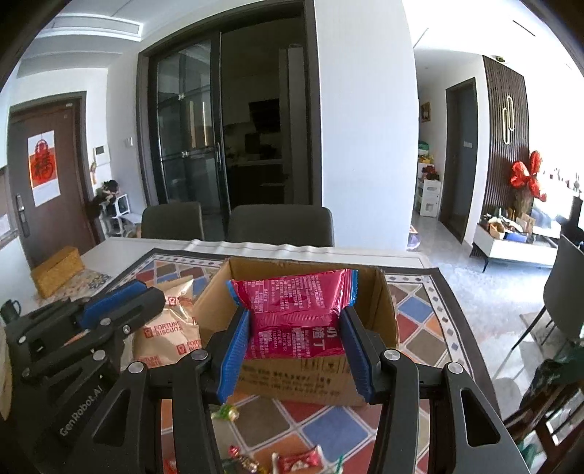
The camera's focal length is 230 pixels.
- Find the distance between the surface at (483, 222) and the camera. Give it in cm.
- 168.4 cm
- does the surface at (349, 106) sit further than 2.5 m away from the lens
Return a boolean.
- false
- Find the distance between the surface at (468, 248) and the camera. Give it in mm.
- 2061 mm
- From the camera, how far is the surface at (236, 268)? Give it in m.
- 0.343 m
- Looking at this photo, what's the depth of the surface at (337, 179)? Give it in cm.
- 130.7 cm
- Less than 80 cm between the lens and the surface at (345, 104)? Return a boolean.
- false
